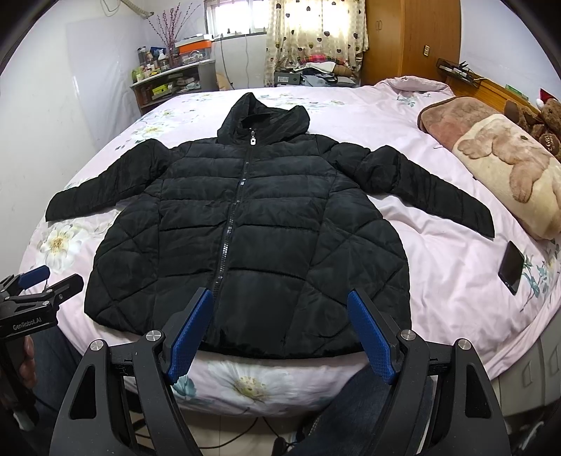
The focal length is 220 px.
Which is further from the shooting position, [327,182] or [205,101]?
[205,101]

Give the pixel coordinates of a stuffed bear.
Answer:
(549, 130)

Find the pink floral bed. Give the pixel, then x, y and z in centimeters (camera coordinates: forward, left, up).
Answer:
(449, 260), at (29.7, -30.5, -4.4)

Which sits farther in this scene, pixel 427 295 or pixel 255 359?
pixel 427 295

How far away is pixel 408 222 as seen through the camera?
0.366 metres

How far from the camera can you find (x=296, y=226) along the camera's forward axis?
32.7 centimetres

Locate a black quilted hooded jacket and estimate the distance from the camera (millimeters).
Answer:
[252, 228], 323 millimeters

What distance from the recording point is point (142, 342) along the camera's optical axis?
0.068 meters

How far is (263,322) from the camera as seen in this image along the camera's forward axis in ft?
0.771

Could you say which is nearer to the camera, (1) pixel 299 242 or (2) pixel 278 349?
(2) pixel 278 349

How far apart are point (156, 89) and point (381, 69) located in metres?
1.963

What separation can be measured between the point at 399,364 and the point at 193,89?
6.807 feet

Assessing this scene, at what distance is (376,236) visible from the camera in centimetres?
28.4

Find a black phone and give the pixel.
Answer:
(512, 267)

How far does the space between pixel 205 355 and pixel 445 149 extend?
2.871 ft

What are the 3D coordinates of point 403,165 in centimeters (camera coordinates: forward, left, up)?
(41.1, -28.0, 15.7)

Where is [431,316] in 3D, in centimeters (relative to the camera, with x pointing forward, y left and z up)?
(23.9, -22.1, -11.8)

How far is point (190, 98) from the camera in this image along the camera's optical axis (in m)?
1.039

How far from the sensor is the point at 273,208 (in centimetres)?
35.1

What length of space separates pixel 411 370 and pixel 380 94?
1427 millimetres

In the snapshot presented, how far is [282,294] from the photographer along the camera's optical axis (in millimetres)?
260
